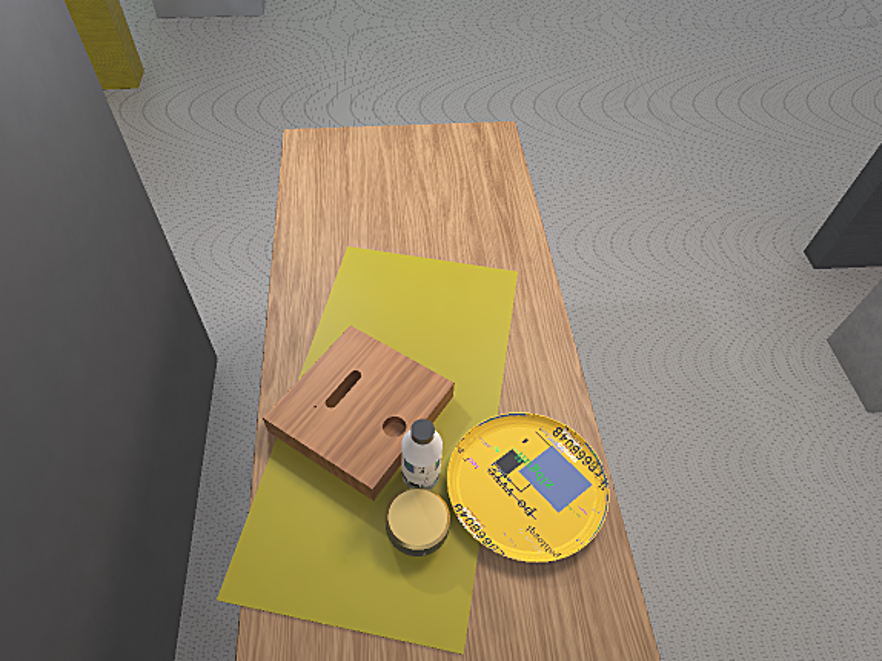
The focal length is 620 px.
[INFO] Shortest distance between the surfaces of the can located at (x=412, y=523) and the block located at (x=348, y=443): 1.1 inches
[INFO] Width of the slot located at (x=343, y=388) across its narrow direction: 0.7 inches
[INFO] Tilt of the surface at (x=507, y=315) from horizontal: 4°
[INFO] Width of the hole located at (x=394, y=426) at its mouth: 1.3 inches
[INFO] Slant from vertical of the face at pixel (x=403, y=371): 90°
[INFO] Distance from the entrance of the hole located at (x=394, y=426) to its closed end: 0.7 inches
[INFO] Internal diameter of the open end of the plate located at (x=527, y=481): 8.7 inches
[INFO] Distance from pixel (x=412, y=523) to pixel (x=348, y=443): 5.7 inches
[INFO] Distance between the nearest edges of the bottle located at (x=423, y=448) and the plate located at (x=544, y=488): 0.4 inches
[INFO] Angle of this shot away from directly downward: 39°
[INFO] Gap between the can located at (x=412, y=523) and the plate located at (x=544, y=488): 0.4 inches
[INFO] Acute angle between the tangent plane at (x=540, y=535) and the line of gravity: 90°
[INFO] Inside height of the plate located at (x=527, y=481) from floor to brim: 0.5 inches
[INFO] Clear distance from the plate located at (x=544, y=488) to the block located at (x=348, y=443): 2.1 inches
